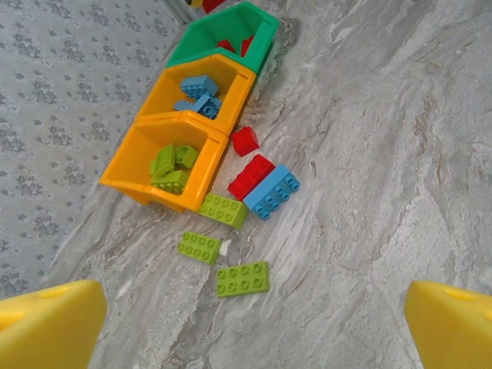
<question>What gripper opening do I need for the small red lego at (244, 141)? [inches] Tell me briefly.</question>
<answer>Approximately 1.4 inches.</answer>
<question>Would a 0.8 inches slot accommodate the blue lego at (274, 190) widthwise? Reply YES or NO.</question>
<answer>NO</answer>
<question>I need the length of the blue lego at (274, 190). [inches] Tell me briefly.</question>
<answer>I'd say 2.4 inches.</answer>
<question>Can you measure the lime green lego at (248, 278) to the small red lego at (244, 141)? [inches] Tell me briefly.</question>
<answer>Approximately 7.5 inches.</answer>
